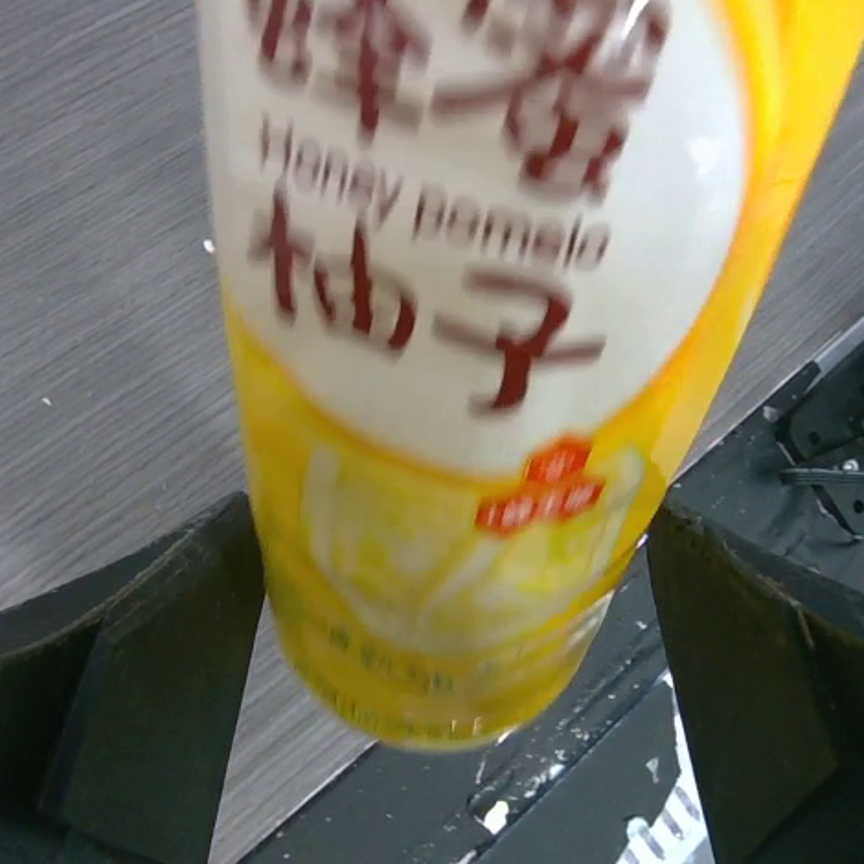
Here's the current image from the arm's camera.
The yellow bottle, left or right of the fingertips, and how much? [millimetres]
Right by 5 millimeters
